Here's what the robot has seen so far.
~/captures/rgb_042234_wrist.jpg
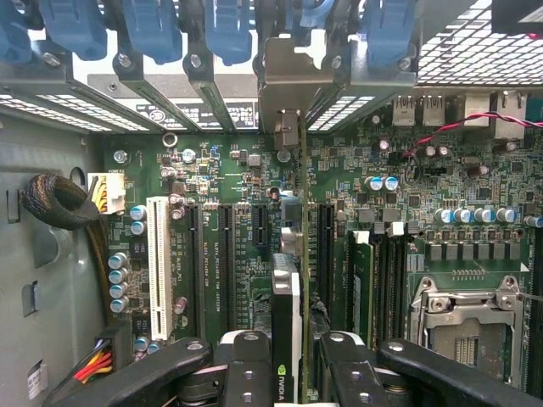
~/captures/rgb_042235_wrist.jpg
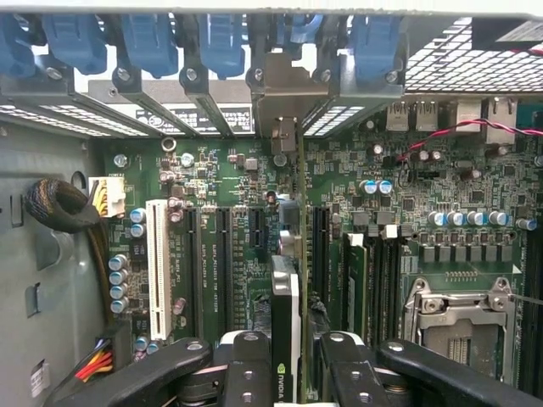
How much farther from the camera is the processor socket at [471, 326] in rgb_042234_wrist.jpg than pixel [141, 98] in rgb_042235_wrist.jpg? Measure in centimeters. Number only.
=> 10.8
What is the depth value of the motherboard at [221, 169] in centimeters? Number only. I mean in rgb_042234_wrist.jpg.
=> 20.7
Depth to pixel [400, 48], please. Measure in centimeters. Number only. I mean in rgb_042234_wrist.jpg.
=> 8.8
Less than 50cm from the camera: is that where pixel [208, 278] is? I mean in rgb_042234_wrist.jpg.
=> yep
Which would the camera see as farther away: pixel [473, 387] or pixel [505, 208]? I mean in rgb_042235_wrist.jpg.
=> pixel [505, 208]
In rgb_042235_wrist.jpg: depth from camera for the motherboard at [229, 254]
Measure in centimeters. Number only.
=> 21.4
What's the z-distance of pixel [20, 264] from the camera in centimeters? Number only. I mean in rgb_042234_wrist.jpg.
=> 14.4
